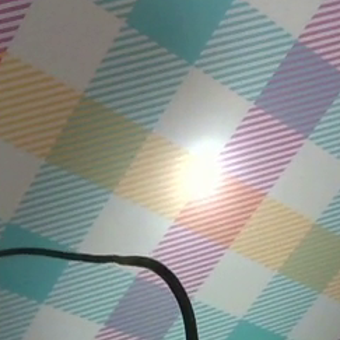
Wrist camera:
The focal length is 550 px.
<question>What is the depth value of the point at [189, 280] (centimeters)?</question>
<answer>72.6 centimeters</answer>
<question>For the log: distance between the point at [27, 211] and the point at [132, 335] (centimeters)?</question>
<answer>23.3 centimeters</answer>
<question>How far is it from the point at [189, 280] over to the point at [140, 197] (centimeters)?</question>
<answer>14.3 centimeters</answer>
